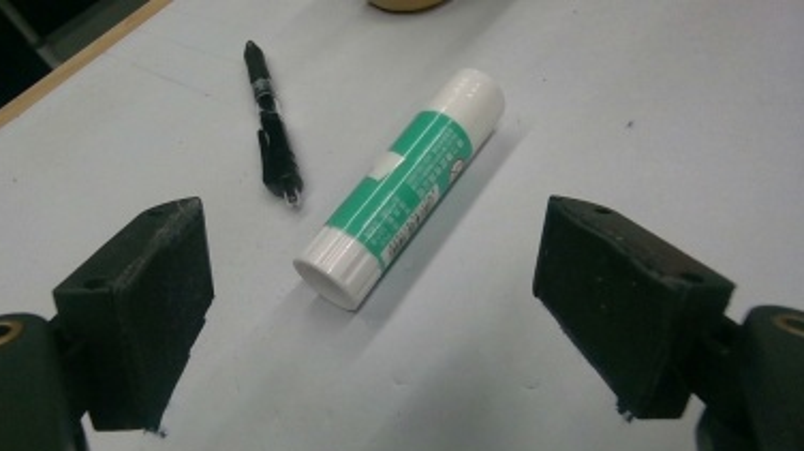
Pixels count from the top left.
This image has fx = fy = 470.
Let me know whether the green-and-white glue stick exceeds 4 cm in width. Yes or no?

No.

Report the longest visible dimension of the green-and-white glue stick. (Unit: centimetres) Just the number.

9.8

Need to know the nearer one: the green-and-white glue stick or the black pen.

green-and-white glue stick

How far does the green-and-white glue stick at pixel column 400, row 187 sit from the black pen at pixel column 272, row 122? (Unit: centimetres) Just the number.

9.5

